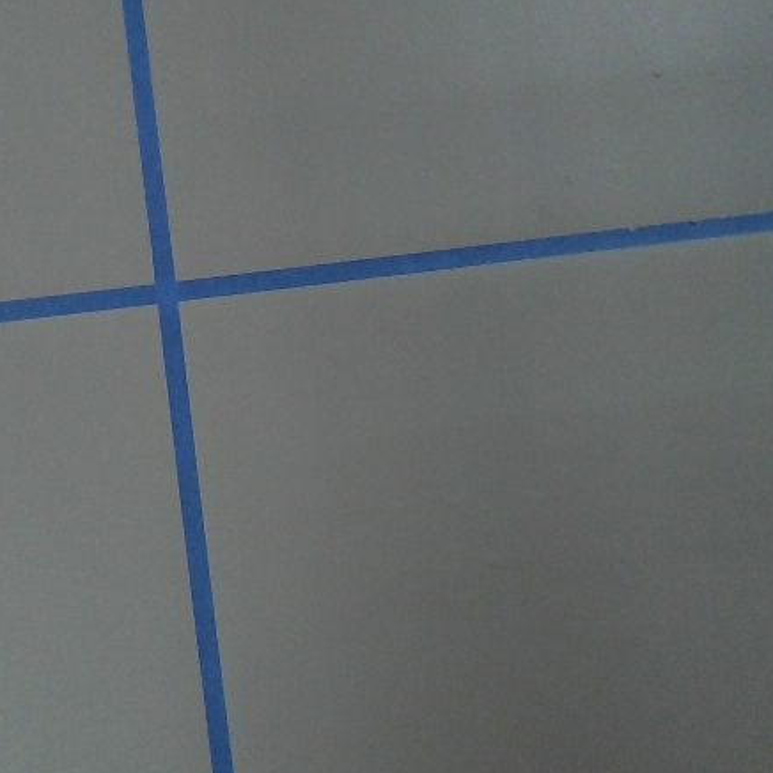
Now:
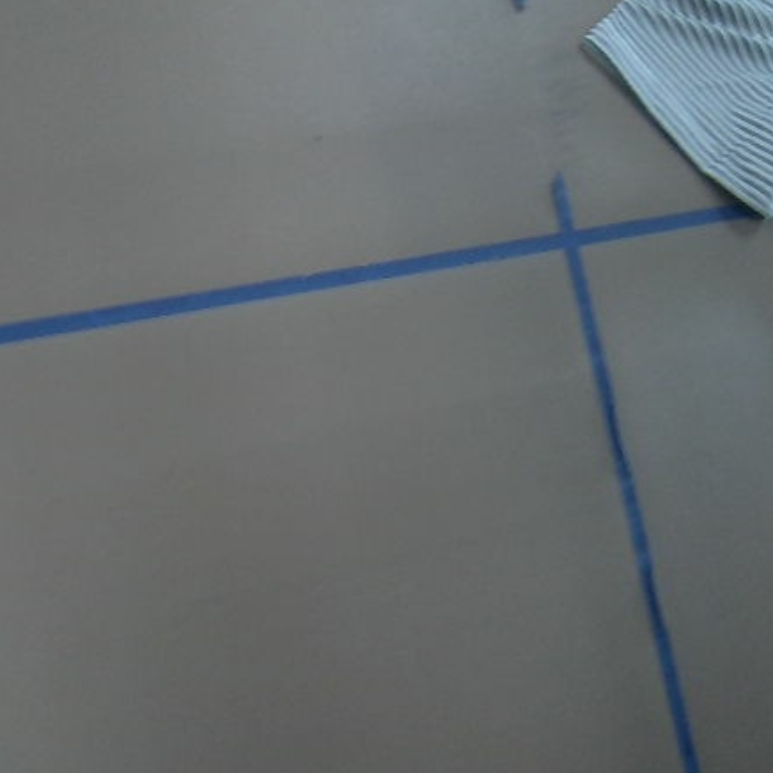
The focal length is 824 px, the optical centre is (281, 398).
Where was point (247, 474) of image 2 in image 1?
[550, 439]
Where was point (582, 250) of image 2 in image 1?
out of view
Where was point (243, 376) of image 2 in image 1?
[554, 335]
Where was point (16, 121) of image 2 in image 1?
[338, 53]
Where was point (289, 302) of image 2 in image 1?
[610, 257]
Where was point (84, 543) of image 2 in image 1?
[378, 494]
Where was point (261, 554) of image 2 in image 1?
[558, 524]
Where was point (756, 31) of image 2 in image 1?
out of view
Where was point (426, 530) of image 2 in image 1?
[742, 519]
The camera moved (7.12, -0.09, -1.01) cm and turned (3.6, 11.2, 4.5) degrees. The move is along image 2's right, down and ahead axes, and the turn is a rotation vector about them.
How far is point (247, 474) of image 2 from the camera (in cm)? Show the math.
Same point in image 1: (550, 439)
Lens distortion: small
Without the rotation = (550, 439) rotated by (-3.6, -11.2, -4.5) degrees = (386, 474)
Parallax in x = 386 - 247 = 139 px
Pixels from centre = 386 - 281 = 105 px
Depth = (focal length * move right - pixels from centre * move ahead) / parallax = (824 * 7.12 - 105 * (-1.01)) / 139 = (5866.88 - (-106.05)) / 139 = 5972.93 / 139 = 43.0 cm
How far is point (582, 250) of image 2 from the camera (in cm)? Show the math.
Same point in image 1: out of view, so can't triangulate
Depth by eye ≈ 49.8 cm
